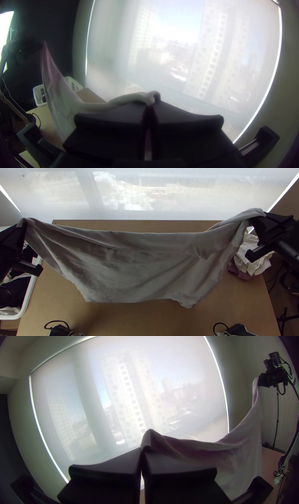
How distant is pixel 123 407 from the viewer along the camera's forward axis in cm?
77.0

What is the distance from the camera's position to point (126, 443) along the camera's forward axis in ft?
2.666

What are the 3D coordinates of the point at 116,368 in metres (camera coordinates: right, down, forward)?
(-0.189, -0.398, 0.716)

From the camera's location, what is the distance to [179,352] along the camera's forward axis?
78.8 cm

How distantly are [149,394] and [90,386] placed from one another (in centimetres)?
45.4

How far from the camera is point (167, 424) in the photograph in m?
0.865

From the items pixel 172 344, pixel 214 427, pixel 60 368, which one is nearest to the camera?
pixel 60 368

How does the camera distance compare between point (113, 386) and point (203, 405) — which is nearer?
point (113, 386)

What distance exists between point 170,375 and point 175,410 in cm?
30.0

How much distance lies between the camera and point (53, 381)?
61.3 centimetres

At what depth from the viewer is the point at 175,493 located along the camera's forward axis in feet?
0.117

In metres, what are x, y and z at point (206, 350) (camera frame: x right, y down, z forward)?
(0.729, -0.810, 0.843)

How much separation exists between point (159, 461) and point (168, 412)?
82.2 centimetres

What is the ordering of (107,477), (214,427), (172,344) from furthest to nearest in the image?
(214,427) > (172,344) > (107,477)

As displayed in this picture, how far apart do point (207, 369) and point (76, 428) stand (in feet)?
4.415

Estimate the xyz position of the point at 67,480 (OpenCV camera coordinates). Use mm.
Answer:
(-715, 558, 728)

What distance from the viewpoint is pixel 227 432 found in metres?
1.054

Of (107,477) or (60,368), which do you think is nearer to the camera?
(107,477)

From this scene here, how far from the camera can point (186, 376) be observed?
0.837 metres

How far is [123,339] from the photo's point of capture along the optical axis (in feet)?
2.241

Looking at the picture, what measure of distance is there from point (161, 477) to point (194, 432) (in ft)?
3.387

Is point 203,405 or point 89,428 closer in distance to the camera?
point 89,428

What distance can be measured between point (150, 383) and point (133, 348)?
1.065 ft
